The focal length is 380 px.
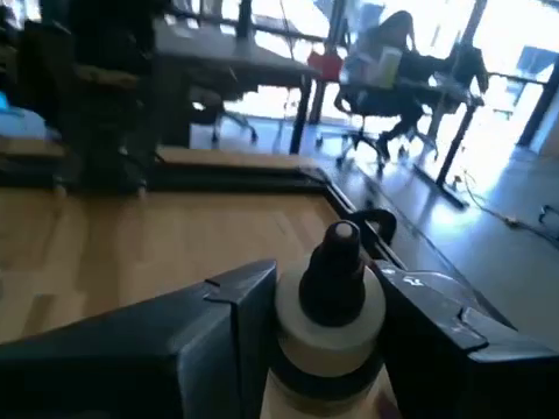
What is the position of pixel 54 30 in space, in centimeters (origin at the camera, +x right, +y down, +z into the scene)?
(-14.3, -11.3, 24.1)

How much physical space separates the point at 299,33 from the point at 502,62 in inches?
93.90

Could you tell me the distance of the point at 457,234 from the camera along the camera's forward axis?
2484 millimetres

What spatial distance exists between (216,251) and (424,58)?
8.516 feet

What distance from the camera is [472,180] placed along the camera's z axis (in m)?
3.400

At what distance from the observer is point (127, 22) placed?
278 millimetres

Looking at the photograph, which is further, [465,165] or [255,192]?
[465,165]

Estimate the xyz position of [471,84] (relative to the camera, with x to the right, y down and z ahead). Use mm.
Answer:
(1555, -1018, 2989)

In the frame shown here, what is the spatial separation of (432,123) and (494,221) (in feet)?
3.379

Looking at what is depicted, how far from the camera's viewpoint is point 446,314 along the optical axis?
0.069 m

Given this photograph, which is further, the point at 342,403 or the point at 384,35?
the point at 384,35

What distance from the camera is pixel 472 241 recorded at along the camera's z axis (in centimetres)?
242.2

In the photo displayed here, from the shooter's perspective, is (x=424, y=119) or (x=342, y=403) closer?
(x=342, y=403)

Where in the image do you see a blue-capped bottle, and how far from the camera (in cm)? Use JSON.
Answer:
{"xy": [333, 296], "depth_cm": 8.2}

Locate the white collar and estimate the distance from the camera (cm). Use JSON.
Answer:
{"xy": [323, 348], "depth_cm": 8.2}

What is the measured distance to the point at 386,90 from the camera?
236.0cm

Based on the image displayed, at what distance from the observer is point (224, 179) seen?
0.639 meters

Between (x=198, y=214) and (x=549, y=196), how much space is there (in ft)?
12.678

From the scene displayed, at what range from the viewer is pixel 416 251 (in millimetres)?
2201
